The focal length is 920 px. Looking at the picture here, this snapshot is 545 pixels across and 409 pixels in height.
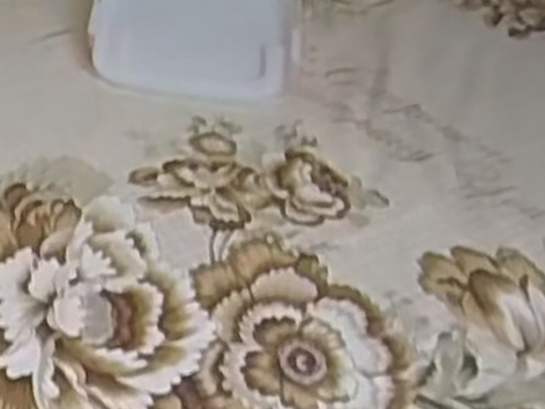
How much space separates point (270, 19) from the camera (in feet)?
3.941

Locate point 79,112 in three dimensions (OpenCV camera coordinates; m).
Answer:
(-0.226, -0.106, 1.053)

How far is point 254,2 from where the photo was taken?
3.949 feet

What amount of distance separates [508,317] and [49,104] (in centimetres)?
55.0

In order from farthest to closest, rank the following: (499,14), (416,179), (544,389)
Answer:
1. (499,14)
2. (416,179)
3. (544,389)

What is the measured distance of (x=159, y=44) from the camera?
116.6 cm

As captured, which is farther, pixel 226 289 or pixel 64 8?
pixel 64 8

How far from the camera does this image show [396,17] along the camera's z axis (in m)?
1.311

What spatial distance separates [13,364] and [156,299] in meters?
0.151

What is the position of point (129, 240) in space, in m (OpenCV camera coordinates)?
(-0.143, 0.037, 0.920)

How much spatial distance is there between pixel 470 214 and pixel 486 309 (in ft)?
0.445

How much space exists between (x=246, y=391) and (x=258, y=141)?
0.357 metres

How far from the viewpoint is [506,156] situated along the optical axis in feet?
3.641

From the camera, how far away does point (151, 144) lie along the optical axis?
1.035 m

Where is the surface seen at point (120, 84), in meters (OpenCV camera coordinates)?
(-0.188, -0.148, 1.119)

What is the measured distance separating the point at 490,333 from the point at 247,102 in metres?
0.407

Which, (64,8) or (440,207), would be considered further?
(64,8)

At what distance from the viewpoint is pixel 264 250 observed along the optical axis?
0.945 m

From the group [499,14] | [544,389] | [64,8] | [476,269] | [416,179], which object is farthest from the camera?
[499,14]

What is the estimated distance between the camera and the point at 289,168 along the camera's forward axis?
1.048m

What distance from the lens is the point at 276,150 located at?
1066mm

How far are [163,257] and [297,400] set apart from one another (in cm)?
19.8

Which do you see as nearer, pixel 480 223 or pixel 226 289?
pixel 226 289
